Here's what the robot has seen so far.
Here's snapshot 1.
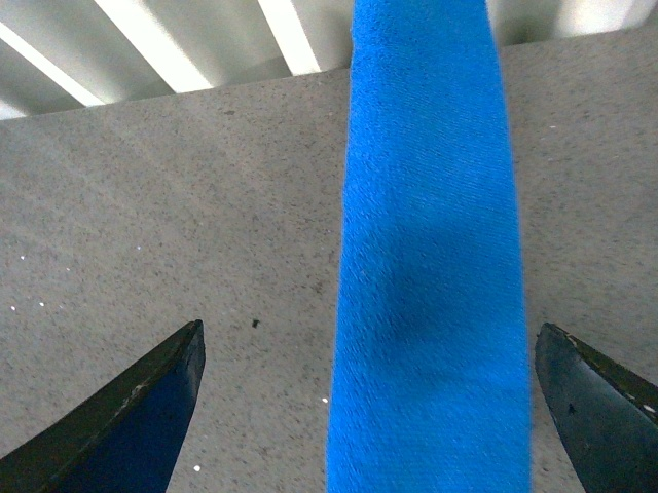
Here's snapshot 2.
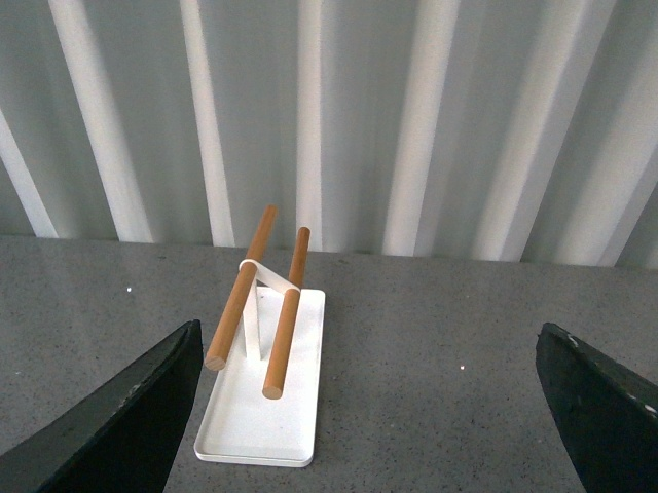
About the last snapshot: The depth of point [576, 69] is 20.3 inches.
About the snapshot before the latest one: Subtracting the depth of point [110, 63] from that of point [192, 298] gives -4.6 inches.
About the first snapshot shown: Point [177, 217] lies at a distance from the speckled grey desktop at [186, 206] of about 0.7 inches.
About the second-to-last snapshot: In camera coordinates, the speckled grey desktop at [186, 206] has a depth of 17.4 inches.
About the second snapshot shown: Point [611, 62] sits 20.7 inches from the camera.
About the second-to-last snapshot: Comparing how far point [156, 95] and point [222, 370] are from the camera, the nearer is point [222, 370].
